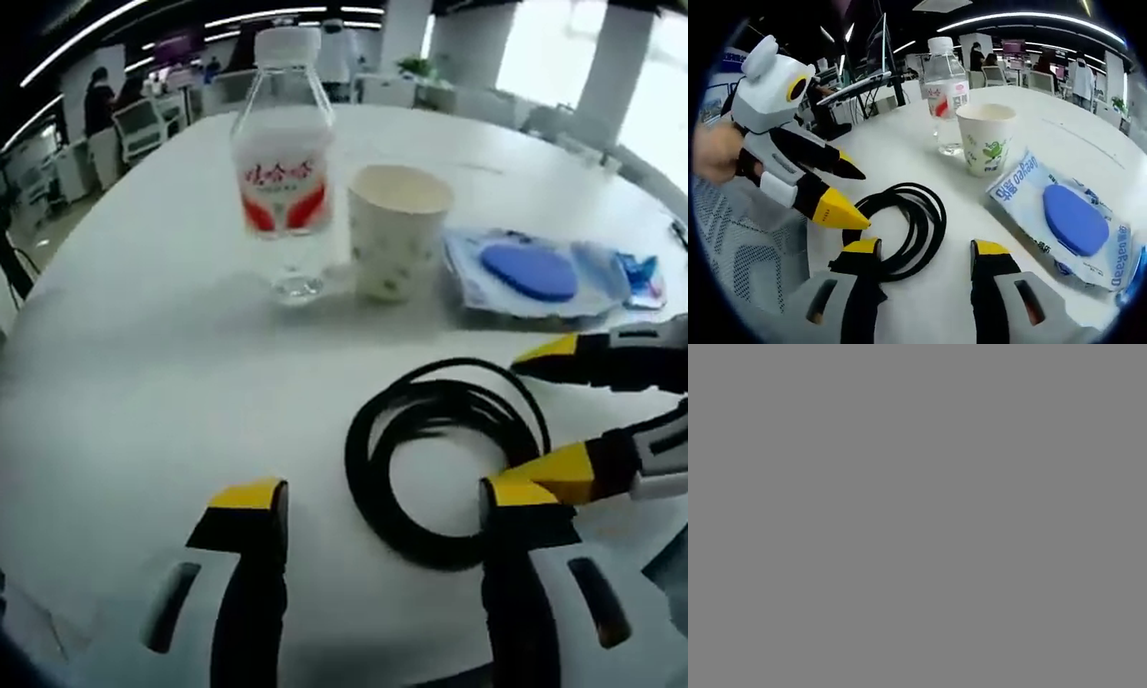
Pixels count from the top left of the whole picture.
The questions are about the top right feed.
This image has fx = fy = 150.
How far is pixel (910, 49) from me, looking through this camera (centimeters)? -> 414.3
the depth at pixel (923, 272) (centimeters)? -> 10.8
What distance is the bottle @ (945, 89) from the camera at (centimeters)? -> 16.5
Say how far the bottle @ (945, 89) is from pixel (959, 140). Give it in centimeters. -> 7.7
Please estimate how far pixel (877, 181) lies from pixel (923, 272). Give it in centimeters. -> 14.4
